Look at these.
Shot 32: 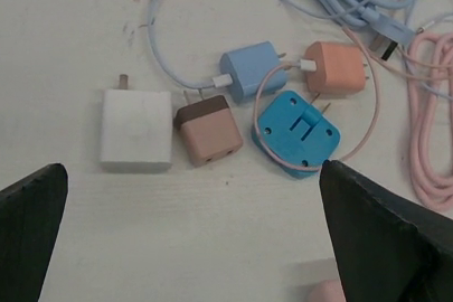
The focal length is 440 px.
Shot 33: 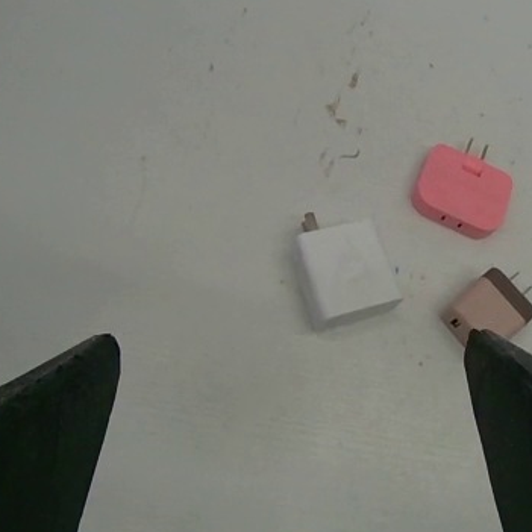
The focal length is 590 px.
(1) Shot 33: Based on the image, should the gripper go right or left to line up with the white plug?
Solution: Right
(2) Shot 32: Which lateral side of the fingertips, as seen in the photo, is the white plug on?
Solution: Left
